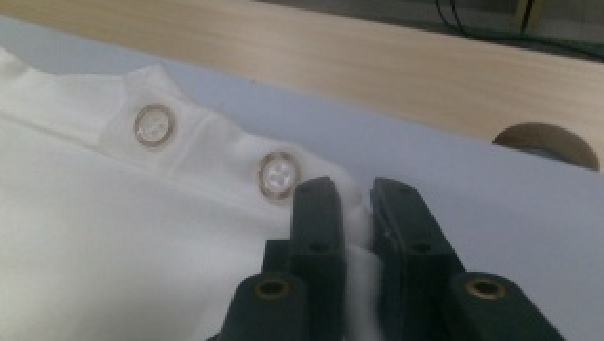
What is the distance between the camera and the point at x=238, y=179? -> Its depth is about 0.107m.
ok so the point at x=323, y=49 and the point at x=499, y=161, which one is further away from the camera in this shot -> The point at x=323, y=49, by depth.
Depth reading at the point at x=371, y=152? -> Approximately 0.213m.
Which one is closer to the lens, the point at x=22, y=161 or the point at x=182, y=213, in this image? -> The point at x=182, y=213 is the nearer one.
